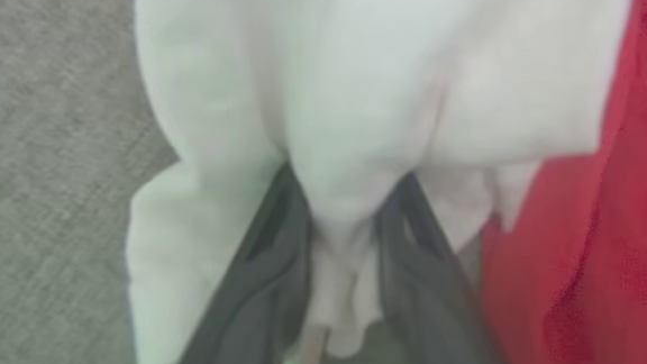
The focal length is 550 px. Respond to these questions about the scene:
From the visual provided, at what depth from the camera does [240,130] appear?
0.287 feet

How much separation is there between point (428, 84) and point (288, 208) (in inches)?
1.15

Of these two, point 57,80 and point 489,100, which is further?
point 57,80

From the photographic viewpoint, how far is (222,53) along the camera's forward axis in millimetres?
81

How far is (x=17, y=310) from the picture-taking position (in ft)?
0.314

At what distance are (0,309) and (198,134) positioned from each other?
45 mm

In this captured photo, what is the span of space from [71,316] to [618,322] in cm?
8.8

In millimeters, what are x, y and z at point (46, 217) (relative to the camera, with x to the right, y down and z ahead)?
(-47, 6, 97)

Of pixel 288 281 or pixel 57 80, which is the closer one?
pixel 288 281

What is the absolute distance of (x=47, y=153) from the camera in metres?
0.097

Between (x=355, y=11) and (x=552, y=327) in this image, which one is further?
(x=552, y=327)

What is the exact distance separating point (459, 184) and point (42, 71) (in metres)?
0.076

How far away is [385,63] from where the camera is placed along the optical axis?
7.3 cm

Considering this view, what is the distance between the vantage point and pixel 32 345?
0.096 m

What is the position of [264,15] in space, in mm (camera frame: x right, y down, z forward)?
(-8, -24, 77)

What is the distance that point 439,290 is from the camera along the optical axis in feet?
0.238

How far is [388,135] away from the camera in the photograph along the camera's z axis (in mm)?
78

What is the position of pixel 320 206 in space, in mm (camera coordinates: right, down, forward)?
(0, 4, 86)

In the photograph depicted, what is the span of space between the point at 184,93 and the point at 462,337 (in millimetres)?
52

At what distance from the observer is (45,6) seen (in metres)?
0.099
